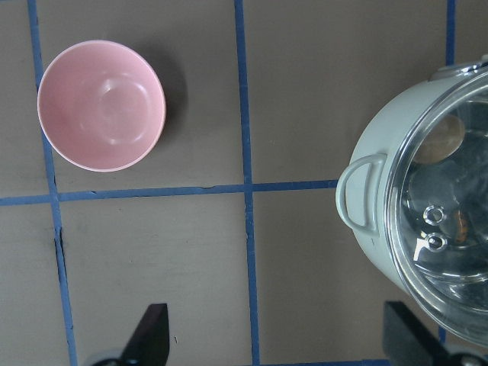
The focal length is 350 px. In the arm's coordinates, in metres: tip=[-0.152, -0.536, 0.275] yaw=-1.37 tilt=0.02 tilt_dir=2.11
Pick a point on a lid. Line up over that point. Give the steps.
Lid: pixel (436, 213)
Going straight down, the gripper lands at: (261, 205)
Gap right in the picture ≈ 0.191 m
Gap up in the picture ≈ -0.002 m
Picture right, in the arm's axes = (cos(yaw), sin(yaw)) = (cos(-1.37), sin(-1.37)) = (0.199, -0.980)
Picture up, in the arm's axes = (-sin(yaw), cos(yaw)) = (0.980, 0.199)
Move = gap right × picture right + gap up × picture up = 0.191 × (0.199, -0.980) + (-0.002) × (0.980, 0.199) = (0.036, -0.188) m
Target = tip + move = (-0.152, -0.536) + (0.036, -0.188) = (-0.116, -0.724) m
Distance to move = √(0.036² + (-0.188)²) = 0.191 m
Lined up already (within 0.02 m)? 0.191 ≥ 0.02, so no
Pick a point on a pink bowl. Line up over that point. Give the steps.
Pink bowl: pixel (102, 104)
Going straight down, the gripper lands at: (261, 205)
Gap right in the picture ≈ -0.185 m
Gap up in the picture ≈ 0.122 m
Picture right, in the arm's axes = (cos(yaw), sin(yaw)) = (cos(-1.37), sin(-1.37)) = (0.199, -0.980)
Picture up, in the arm's axes = (-sin(yaw), cos(yaw)) = (0.980, 0.199)
Move = gap right × picture right + gap up × picture up = -0.185 × (0.199, -0.980) + 0.122 × (0.980, 0.199) = (0.083, 0.206) m
Target = tip + move = (-0.152, -0.536) + (0.083, 0.206) = (-0.069, -0.330) m
Distance to move = √(0.083² + 0.206²) = 0.222 m
Lined up already (within 0.02 m)? 0.222 ≥ 0.02, so no
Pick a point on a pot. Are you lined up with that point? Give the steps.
Pot: pixel (412, 192)
Going straight down, the gripper lands at: (261, 205)
Gap right in the picture ≈ 0.166 m
Gap up in the picture ≈ 0.020 m
Picture right, in the arm's axes = (cos(yaw), sin(yaw)) = (cos(-1.37), sin(-1.37)) = (0.199, -0.980)
Picture up, in the arm's axes = (-sin(yaw), cos(yaw)) = (0.980, 0.199)
Move = gap right × picture right + gap up × picture up = 0.166 × (0.199, -0.980) + 0.020 × (0.980, 0.199) = (0.053, -0.159) m
Target = tip + move = (-0.152, -0.536) + (0.053, -0.159) = (-0.099, -0.695) m
Distance to move = √(0.053² + (-0.159)²) = 0.168 m
Lined up (within 0.02 m)? 0.168 ≥ 0.02, so no
